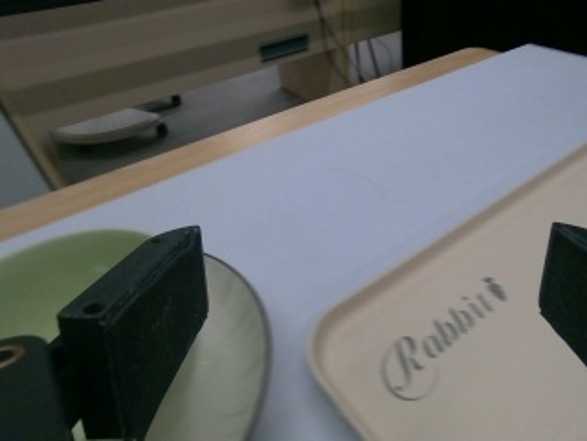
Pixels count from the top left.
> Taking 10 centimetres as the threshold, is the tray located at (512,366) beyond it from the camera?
Yes.
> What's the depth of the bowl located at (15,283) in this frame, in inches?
8.2 inches.
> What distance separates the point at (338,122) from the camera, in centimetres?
44.4 centimetres.
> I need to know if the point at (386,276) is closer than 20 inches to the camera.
Yes.
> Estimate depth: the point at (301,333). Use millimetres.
236 millimetres.
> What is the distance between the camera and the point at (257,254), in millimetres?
293 millimetres.
